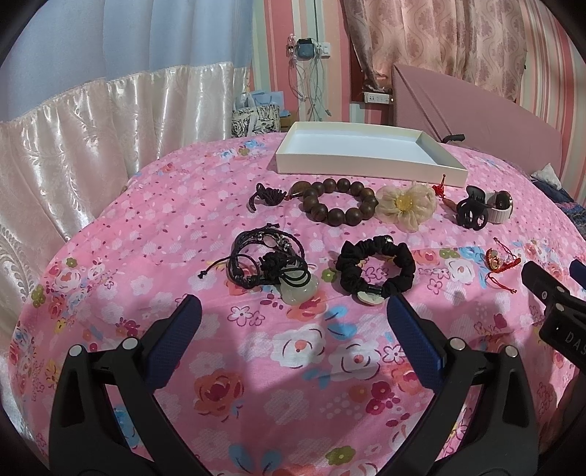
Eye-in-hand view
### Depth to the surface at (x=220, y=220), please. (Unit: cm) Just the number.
27

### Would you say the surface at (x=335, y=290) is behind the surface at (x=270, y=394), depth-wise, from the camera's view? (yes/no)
yes

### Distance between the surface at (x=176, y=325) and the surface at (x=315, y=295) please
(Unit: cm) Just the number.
12

